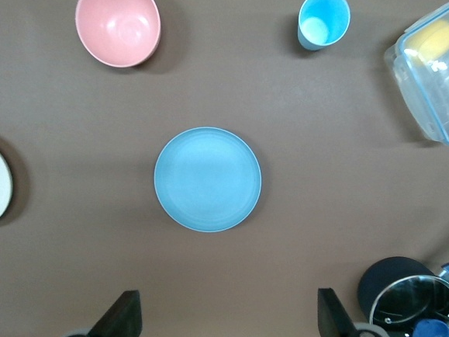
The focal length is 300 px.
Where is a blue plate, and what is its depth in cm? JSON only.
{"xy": [207, 170], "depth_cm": 57.0}
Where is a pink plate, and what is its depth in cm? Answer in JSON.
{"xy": [118, 27], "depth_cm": 51.8}
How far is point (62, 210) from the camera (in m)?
0.592
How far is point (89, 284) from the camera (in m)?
0.623
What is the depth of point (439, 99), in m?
0.488
